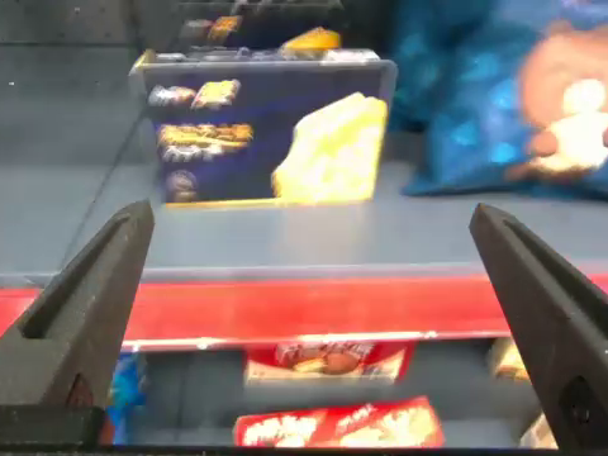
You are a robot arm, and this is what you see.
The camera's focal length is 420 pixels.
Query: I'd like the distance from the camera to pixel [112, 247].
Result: 99 millimetres.
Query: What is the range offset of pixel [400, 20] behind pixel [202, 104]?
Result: 119 millimetres.
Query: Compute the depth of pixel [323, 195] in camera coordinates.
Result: 315 millimetres.
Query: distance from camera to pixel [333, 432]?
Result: 494 millimetres.
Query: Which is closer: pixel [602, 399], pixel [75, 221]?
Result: Pixel [602, 399].
